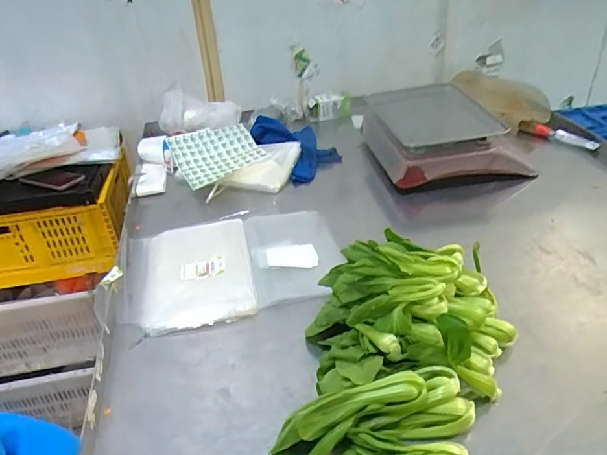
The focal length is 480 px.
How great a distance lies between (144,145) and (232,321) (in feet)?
2.297

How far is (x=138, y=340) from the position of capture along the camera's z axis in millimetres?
742

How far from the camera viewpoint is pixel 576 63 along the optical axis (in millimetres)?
1608

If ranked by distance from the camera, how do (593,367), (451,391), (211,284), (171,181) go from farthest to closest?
(171,181)
(211,284)
(593,367)
(451,391)

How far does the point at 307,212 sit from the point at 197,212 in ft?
0.765

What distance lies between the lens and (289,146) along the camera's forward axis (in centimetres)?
117.8

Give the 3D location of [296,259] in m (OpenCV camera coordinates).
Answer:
(-0.012, 0.057, 0.860)

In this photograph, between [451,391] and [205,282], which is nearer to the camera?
[451,391]

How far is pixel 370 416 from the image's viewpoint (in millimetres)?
572

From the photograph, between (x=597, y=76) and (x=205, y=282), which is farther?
(x=597, y=76)

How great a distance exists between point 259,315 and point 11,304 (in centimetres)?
83.0

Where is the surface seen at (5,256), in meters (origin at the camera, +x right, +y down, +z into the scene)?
(-0.775, 0.075, 1.251)

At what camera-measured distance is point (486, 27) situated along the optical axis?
1.471 meters

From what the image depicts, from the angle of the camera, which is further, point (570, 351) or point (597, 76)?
point (597, 76)

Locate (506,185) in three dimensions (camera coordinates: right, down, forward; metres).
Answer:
(0.446, -0.093, 1.054)

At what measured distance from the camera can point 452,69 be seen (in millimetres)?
1542

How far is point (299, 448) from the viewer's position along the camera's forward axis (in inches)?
22.57

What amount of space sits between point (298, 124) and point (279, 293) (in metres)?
0.690

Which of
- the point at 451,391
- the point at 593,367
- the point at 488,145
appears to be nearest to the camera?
the point at 451,391

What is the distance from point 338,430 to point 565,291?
0.457 meters

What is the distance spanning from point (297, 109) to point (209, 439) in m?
0.937

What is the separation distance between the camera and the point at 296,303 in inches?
30.91

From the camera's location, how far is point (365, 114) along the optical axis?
4.238 ft
